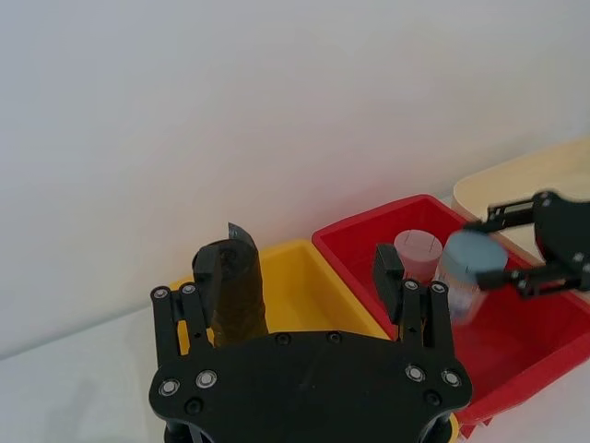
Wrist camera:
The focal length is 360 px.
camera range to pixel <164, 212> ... 39.9 centimeters
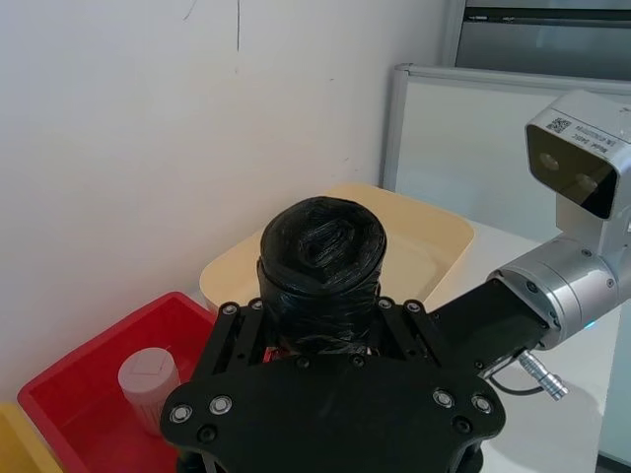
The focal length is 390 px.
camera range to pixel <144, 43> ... 40.4 centimeters
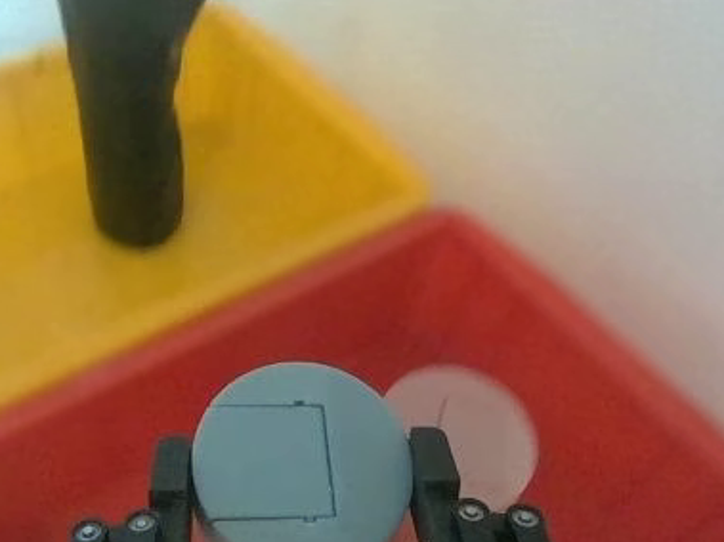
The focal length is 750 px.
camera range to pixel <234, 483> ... 15.8 centimeters
